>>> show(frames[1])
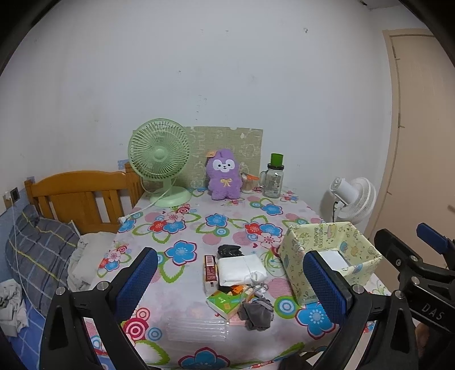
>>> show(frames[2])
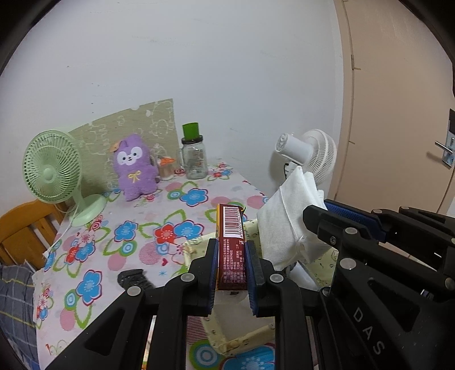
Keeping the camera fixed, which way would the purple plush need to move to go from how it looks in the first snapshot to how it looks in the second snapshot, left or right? left
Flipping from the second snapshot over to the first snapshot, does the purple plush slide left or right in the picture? right
